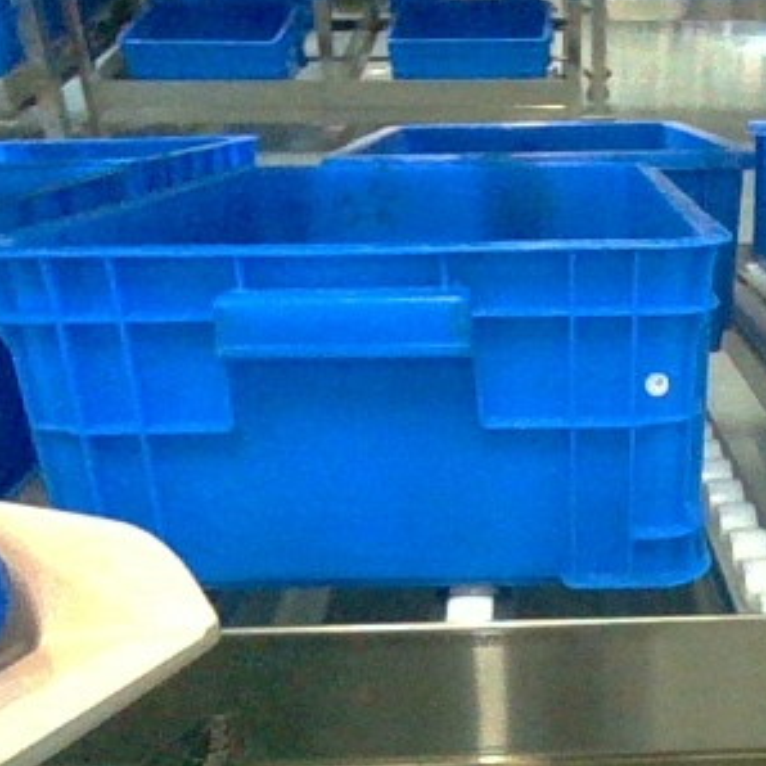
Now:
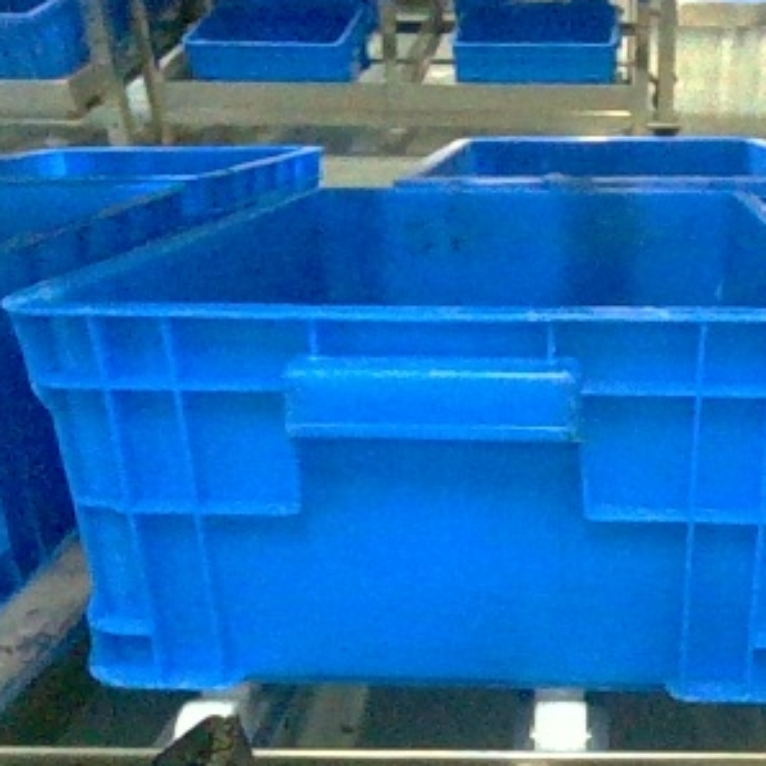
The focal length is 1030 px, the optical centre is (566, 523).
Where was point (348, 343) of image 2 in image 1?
[270, 277]
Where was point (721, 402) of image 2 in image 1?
[591, 320]
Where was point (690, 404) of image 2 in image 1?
[565, 323]
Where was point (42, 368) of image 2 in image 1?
[1, 307]
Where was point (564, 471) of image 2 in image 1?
[462, 386]
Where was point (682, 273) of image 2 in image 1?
[592, 240]
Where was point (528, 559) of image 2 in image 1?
[434, 466]
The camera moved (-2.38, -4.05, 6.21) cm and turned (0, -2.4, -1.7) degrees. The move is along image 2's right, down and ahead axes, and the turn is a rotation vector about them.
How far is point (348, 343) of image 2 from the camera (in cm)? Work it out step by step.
Match in image 1: (270, 277)
Lens distortion: small
Without the rotation = (270, 277) rotated by (0, 2.4, 1.7) degrees = (323, 272)
Shift in y = 272 − 343 = -71 px
Pixels from centre = 272 − 523 = -251 px
Depth = (focal length × move down − pixels from centre × move ahead) ÷ shift = (1030 × (-4.05) − (-251) × 6.21) ÷ (-71) = (-4171.5 − (-1558.71)) ÷ (-71) = -2612.79 ÷ (-71) = 36.8 cm
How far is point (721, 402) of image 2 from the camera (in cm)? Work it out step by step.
Match in image 1: (591, 320)
Lens distortion: small
Without the rotation = (591, 320) rotated by (0, 2.4, 1.7) degrees = (640, 321)
Shift in x = 640 − 721 = -81 px
Pixels from centre = 640 − 566 = 74 px
Depth = (focal length × move right − pixels from centre × move ahead) ÷ shift = (1030 × (-2.38) − 74 × 6.21) ÷ (-81) = (-2451.4 − 459.54) ÷ (-81) = -2910.94 ÷ (-81) = 35.9 cm
